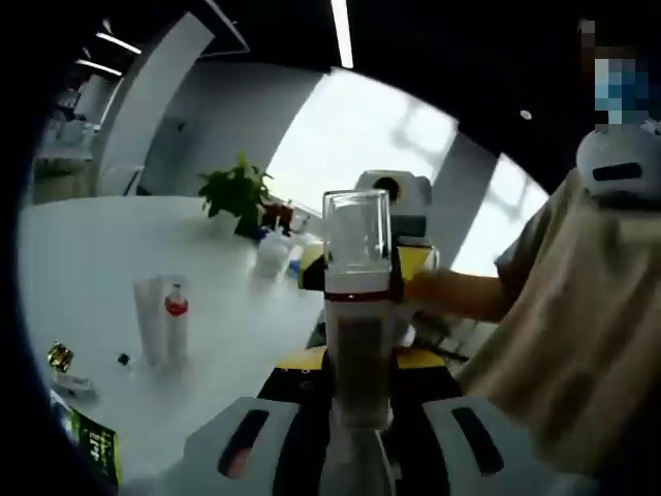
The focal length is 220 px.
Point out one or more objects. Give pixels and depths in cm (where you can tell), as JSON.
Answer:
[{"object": "white table", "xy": [72, 258]}, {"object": "red collar", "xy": [177, 308], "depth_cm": 25.5}, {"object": "white tube", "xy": [151, 320]}]

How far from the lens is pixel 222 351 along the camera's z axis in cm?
37.2

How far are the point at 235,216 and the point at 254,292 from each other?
431 millimetres

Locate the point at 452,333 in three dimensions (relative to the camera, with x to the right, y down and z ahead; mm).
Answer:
(1126, 876, 2147)

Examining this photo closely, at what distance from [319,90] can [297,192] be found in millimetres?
1348

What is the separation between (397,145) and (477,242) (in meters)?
1.479

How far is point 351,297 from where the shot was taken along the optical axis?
0.278ft

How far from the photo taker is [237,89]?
2005 mm

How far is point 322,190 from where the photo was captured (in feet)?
7.675

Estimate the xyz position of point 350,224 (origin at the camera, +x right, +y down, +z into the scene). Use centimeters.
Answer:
(0.0, -1.2, 8.8)

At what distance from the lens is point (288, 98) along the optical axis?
2107mm

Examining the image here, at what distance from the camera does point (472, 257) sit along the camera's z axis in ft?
7.745

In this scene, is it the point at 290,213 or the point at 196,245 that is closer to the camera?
the point at 196,245

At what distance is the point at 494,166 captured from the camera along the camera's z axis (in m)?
2.143

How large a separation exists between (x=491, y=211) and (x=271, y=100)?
9.948 feet

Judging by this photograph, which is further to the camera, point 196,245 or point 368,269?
point 196,245

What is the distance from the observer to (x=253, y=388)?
0.334 meters

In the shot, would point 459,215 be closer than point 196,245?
No
